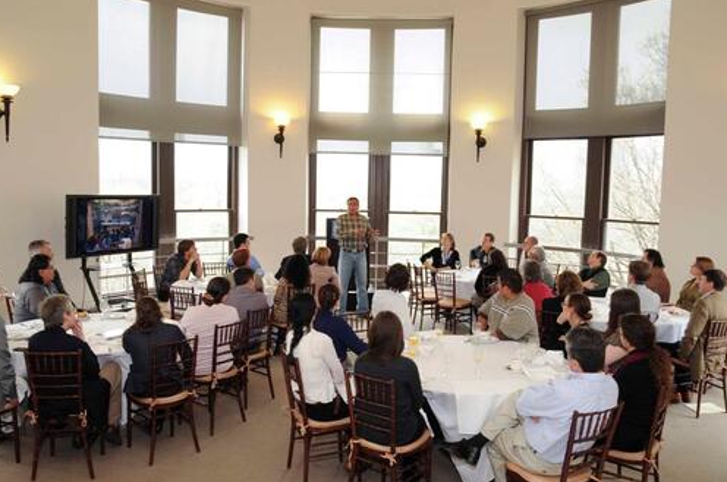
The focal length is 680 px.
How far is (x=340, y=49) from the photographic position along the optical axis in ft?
36.7

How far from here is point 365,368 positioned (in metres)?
4.00

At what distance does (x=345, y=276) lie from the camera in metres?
9.02

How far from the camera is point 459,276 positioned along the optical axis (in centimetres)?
853

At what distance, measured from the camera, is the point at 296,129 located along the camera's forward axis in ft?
35.9

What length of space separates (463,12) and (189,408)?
319 inches

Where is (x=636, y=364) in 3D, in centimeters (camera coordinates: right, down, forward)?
(157, 71, 387)

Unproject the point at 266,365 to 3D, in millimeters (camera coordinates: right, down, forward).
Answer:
(-931, 1191, 6476)

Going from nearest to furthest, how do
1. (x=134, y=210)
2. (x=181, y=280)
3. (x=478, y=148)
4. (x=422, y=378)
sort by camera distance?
(x=422, y=378)
(x=181, y=280)
(x=134, y=210)
(x=478, y=148)

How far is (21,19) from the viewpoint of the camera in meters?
8.34

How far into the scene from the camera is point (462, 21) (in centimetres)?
1081

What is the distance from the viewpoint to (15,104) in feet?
27.4

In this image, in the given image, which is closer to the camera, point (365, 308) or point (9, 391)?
point (9, 391)

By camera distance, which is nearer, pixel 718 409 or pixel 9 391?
pixel 9 391

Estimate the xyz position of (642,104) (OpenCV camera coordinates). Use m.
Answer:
(3.86, -1.89, 9.35)

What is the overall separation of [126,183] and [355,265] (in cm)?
360

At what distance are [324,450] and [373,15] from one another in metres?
7.93

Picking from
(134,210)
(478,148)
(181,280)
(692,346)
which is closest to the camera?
(692,346)

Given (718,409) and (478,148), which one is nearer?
(718,409)

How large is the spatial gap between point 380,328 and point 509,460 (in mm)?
1056

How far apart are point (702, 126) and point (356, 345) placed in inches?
232

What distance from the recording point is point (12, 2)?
823cm

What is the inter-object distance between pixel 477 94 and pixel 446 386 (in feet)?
24.3
